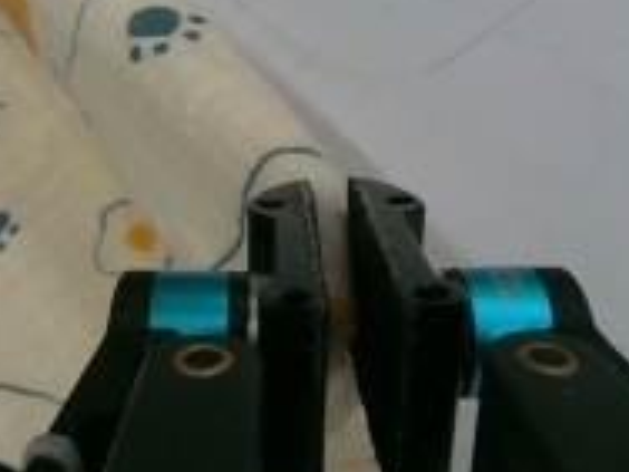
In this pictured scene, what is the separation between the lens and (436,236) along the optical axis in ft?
0.539

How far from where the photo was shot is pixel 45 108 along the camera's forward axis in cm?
21.8

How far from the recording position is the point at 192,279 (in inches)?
3.39

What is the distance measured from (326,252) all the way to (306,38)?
0.110 meters

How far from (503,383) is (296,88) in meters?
0.141

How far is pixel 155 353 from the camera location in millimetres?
70

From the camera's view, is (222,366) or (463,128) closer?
(222,366)

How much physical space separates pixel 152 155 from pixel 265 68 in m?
0.050

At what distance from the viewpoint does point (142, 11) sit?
0.579 feet

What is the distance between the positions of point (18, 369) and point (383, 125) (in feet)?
0.353

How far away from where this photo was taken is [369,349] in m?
0.095

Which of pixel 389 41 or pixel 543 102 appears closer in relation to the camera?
pixel 543 102

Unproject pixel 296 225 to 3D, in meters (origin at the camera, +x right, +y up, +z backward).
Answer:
(-0.003, 0.001, -0.094)

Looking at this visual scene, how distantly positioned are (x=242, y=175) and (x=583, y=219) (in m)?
0.073

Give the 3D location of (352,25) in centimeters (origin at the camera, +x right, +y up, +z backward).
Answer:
(1.1, 5.9, -20.4)

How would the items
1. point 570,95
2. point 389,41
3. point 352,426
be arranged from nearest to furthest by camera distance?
point 352,426
point 570,95
point 389,41

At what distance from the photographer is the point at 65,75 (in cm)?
19.7

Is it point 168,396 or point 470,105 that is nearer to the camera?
point 168,396

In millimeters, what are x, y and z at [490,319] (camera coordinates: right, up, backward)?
(19, -9, -83)

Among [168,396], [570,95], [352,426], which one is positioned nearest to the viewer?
[168,396]

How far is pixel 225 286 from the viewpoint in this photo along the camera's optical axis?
85 mm

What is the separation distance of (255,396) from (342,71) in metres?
0.144

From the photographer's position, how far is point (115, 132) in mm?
184
